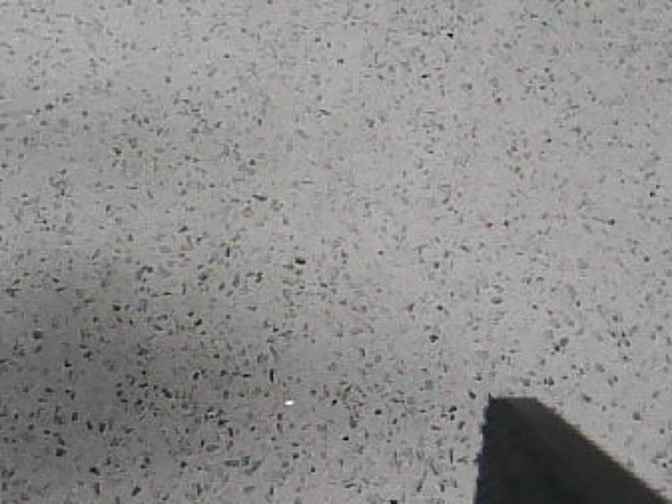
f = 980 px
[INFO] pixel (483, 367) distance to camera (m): 0.293
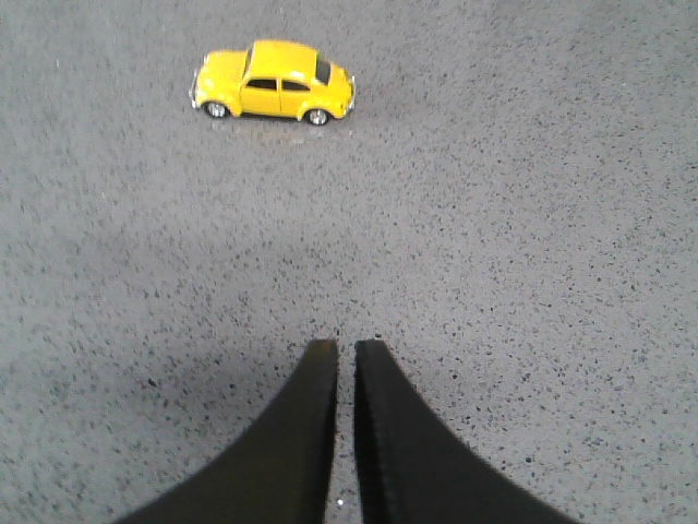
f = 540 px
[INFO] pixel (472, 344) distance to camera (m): 0.291
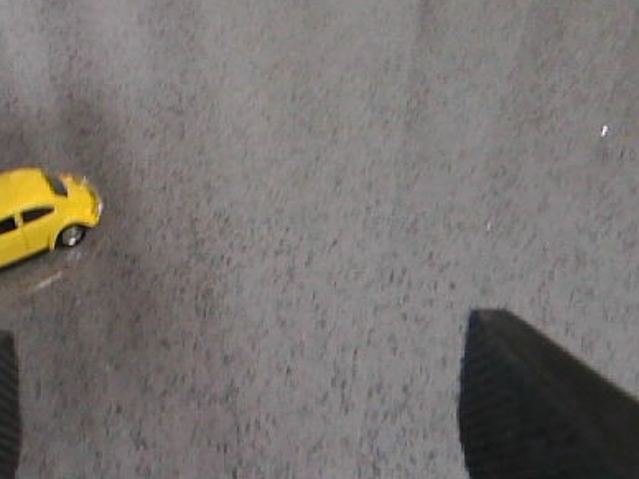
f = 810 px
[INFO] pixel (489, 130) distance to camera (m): 0.539
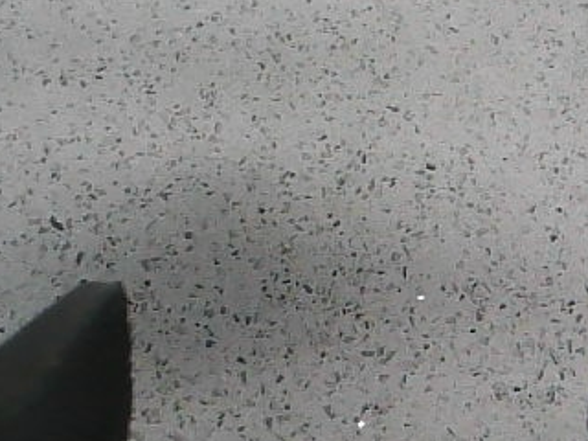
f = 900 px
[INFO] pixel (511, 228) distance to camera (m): 0.285
